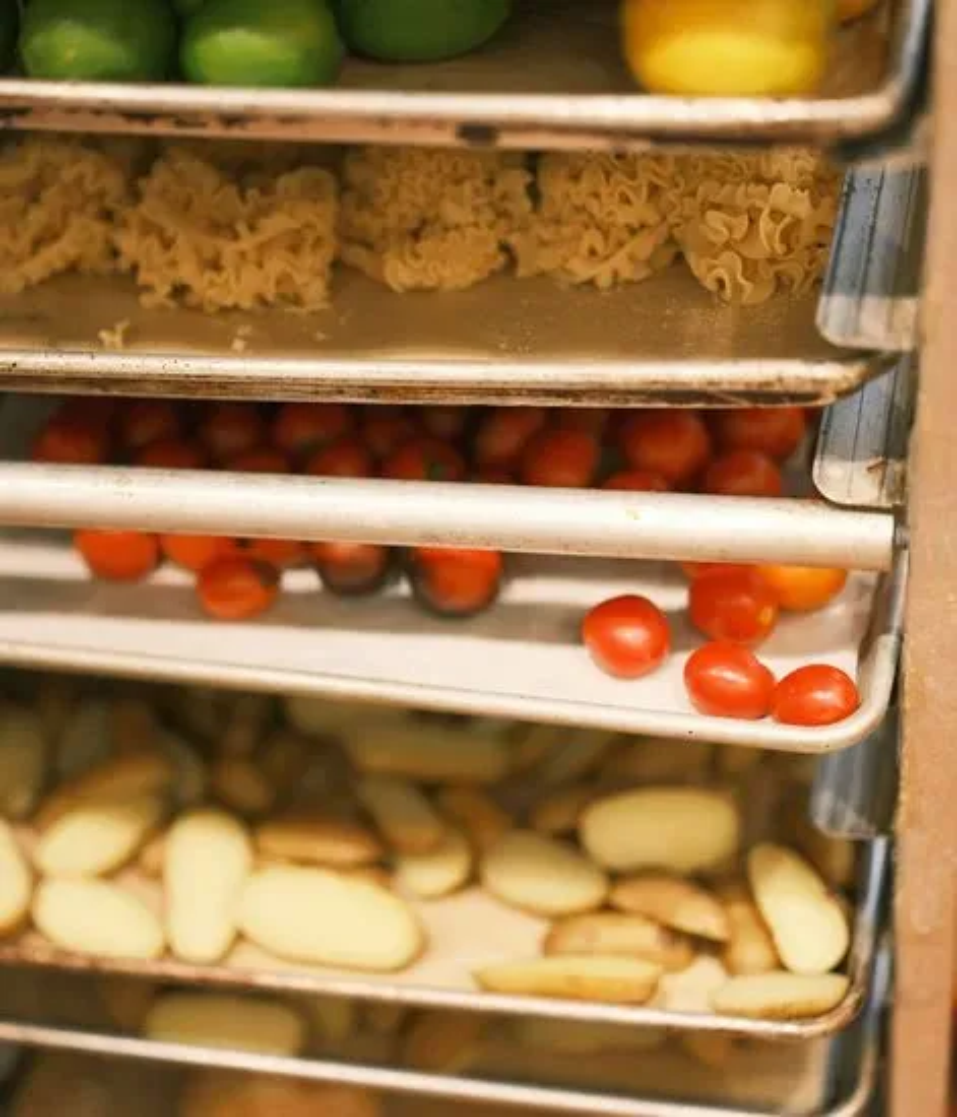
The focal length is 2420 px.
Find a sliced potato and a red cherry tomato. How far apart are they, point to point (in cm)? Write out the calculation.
Sliced potato: pixel (576, 979), depth ≈ 84.5 cm
Red cherry tomato: pixel (728, 681), depth ≈ 79.1 cm
Offset in the image plane ≈ 11.7 cm
Depth offset = 84.5 - 79.1 = 5.4 cm
Distance = √(offset in the image plane² + depth offset²) = √(11.7² + 5.4²) = 12.9 cm
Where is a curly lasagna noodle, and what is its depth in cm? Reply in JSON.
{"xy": [230, 234], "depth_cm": 81.8}
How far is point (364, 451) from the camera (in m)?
0.879
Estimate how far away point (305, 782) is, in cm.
93.7
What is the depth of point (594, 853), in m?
0.888
